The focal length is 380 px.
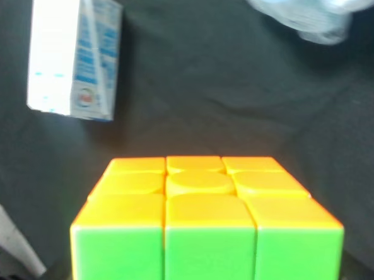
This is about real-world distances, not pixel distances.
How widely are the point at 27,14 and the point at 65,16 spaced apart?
11.8 cm

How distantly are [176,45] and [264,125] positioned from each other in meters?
0.10

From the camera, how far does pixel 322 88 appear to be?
0.29m

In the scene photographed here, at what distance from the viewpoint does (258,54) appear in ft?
1.00

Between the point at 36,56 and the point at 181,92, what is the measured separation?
11.8 centimetres

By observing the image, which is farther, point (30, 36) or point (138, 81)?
point (30, 36)

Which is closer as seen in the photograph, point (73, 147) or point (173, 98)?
point (173, 98)

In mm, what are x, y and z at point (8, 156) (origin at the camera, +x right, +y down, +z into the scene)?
(-182, 17, 393)

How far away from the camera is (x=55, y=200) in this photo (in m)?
0.37

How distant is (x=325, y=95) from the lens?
0.29 meters

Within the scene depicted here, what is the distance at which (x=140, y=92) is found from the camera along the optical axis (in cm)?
34.0

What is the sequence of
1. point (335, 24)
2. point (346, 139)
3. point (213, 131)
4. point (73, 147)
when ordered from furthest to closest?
point (73, 147) → point (213, 131) → point (346, 139) → point (335, 24)

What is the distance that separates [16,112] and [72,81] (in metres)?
0.13

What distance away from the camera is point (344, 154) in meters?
0.28

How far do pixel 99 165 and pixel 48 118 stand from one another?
74 millimetres

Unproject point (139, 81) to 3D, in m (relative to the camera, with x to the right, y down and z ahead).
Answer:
(-0.042, -0.052, 0.341)

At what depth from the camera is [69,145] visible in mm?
367

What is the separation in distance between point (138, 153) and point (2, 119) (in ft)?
0.53

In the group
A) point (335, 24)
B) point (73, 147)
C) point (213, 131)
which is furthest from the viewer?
point (73, 147)

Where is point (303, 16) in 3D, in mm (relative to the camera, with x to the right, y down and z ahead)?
(73, -77, 243)

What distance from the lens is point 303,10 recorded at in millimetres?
237

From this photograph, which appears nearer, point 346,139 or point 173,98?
point 346,139

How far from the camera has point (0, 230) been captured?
0.63 meters
